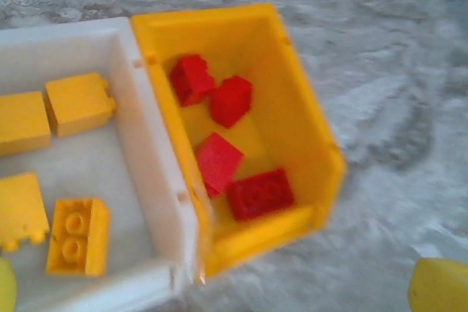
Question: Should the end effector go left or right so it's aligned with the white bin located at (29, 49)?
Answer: left

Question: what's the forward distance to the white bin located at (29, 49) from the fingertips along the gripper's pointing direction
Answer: 0.168 meters

